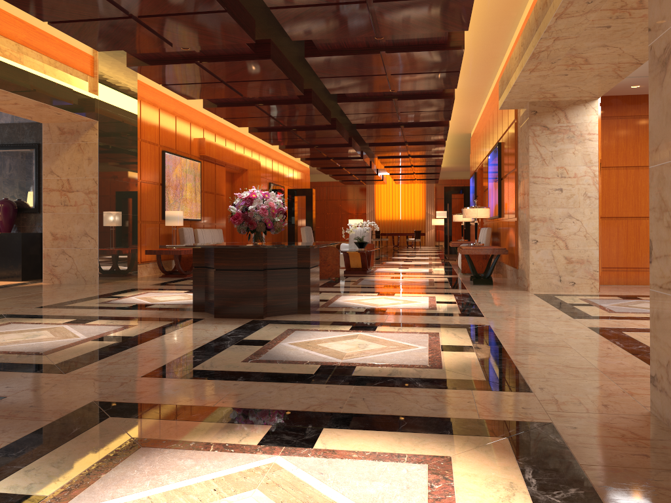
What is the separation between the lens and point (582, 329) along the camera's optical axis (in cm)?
519

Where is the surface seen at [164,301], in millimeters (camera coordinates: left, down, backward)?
(2150, 924, -7315)

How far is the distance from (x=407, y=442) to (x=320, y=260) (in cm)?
794

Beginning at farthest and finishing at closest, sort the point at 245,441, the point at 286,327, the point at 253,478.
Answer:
the point at 286,327 > the point at 245,441 > the point at 253,478

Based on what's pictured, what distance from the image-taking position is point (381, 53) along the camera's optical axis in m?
7.94

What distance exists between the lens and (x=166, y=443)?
2432mm

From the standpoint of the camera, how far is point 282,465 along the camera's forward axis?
2.19 meters

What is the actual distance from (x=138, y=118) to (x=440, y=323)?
26.4 ft

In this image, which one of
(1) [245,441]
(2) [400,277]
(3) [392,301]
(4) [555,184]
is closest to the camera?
(1) [245,441]

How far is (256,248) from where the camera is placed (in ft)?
19.2

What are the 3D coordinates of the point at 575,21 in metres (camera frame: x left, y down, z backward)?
(-2.13, -1.83, -5.16)

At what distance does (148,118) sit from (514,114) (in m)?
7.01

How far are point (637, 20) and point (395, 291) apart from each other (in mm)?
4697

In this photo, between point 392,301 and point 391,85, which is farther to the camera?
point 391,85

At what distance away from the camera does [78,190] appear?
9.81 metres

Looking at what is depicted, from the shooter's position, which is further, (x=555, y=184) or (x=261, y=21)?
(x=261, y=21)

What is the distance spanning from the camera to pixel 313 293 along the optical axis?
6330 mm

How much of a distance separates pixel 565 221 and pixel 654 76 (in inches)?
228

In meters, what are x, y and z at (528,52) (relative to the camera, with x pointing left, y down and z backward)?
(-2.08, -1.90, -6.26)

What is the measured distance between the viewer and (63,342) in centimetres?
463

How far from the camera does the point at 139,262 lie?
37.0ft

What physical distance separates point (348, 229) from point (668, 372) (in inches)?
385

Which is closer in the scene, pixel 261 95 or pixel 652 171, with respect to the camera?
pixel 652 171
